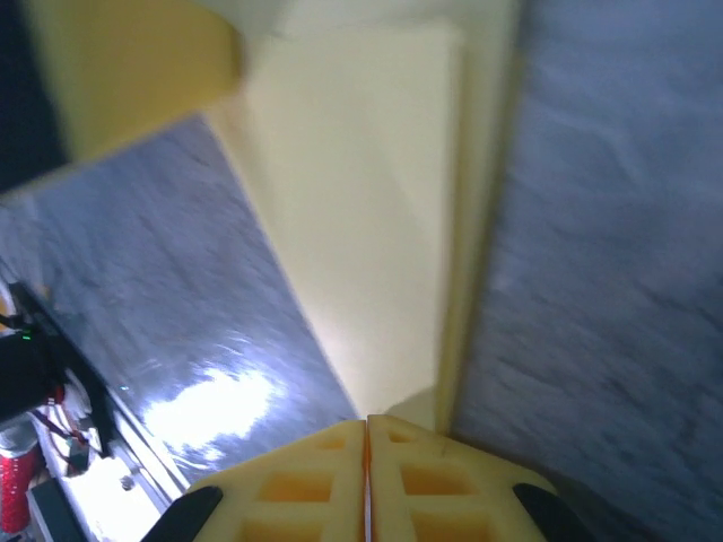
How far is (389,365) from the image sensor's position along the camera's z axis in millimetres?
93

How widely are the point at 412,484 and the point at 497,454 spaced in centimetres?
1.8

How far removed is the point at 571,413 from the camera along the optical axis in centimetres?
6.8

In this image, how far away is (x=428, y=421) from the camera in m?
0.09

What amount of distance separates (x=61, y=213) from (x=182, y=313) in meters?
0.13

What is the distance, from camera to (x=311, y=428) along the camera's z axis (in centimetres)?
12.2

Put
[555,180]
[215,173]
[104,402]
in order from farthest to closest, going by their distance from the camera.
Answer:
[104,402]
[215,173]
[555,180]

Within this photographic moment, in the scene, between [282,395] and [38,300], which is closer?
[282,395]

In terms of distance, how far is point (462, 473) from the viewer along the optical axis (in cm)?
7.0

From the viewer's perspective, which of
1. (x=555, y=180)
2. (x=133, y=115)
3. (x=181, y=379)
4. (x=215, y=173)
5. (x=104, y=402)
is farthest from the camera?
(x=104, y=402)

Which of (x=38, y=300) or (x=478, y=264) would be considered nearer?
(x=478, y=264)

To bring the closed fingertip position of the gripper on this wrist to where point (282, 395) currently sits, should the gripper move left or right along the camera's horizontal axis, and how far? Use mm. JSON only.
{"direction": "left", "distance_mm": 24}

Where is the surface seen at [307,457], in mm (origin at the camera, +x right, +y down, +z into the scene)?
(-9, 31, 73)

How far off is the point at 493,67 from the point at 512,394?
0.170ft

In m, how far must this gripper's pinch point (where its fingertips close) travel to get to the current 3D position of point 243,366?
0.06

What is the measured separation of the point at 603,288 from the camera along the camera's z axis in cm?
6.0

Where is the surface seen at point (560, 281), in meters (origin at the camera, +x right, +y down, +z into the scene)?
(0.029, 0.001, 0.063)

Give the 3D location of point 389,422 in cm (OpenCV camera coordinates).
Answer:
(0.5, 3.0, 8.6)

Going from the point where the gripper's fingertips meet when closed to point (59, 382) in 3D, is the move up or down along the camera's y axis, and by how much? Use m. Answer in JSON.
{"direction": "down", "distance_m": 0.051}

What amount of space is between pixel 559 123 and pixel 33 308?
441 mm

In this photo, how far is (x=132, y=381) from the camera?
0.24 meters

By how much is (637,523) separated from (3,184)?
0.381 ft

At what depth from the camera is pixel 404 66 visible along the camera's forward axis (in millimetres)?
70

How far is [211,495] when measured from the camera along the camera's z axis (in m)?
0.06

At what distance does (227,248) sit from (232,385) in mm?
52

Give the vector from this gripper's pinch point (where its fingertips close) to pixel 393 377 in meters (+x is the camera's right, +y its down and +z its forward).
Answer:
(0.005, -0.013, 0.000)

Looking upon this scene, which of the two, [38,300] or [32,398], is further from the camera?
[38,300]
